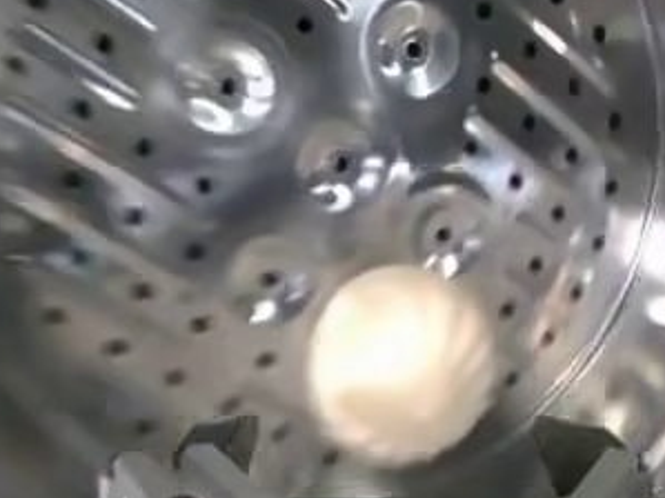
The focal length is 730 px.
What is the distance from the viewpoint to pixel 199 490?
0.159m

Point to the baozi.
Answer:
(396, 367)

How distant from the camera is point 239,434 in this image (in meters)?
0.197

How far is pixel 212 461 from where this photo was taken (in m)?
0.173

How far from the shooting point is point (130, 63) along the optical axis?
288mm
